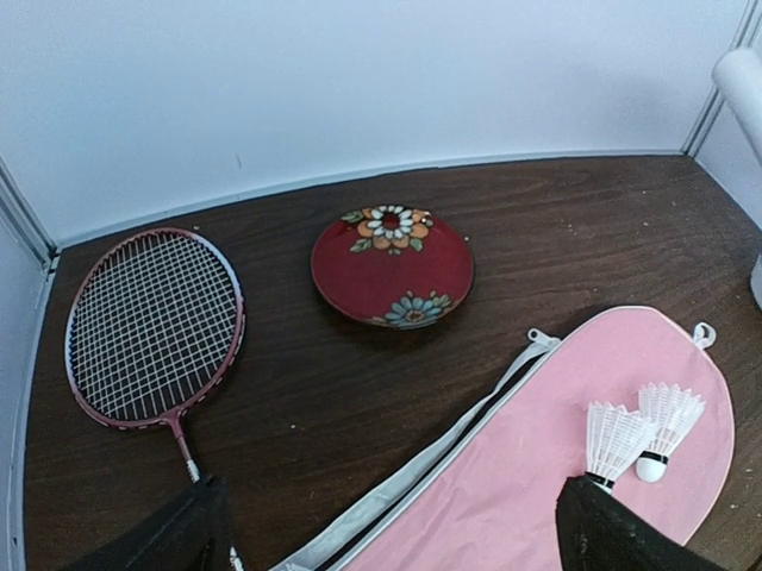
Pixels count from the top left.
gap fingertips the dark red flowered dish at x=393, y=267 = 31.2 cm.
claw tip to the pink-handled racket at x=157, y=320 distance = 33.7 cm.
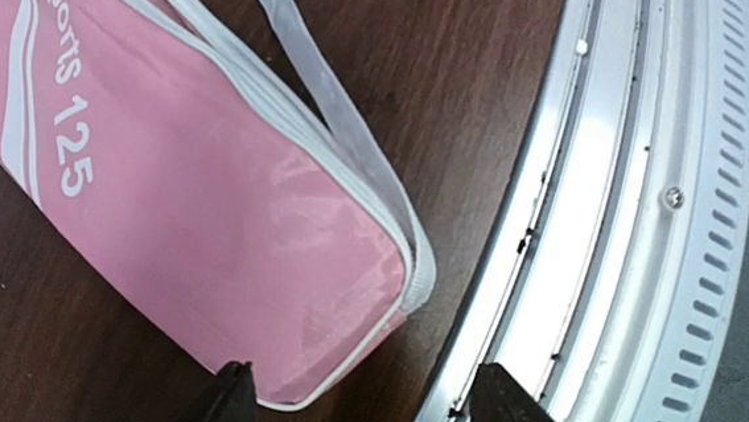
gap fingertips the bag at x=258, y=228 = 8.2 cm.
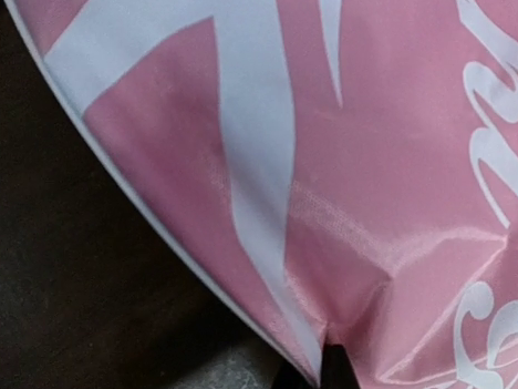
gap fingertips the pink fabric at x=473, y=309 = 6.4 cm.
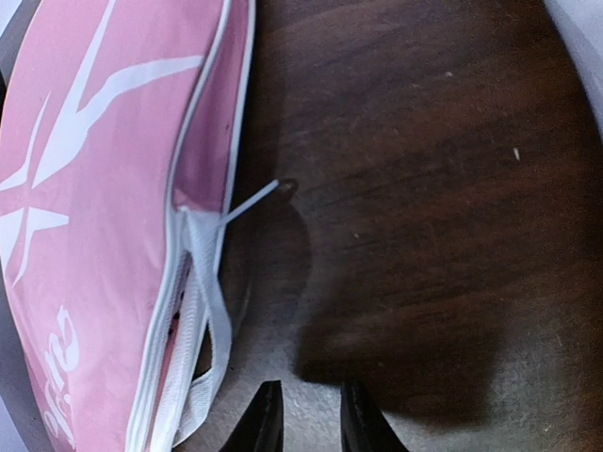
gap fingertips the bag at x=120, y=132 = 12.4 cm.
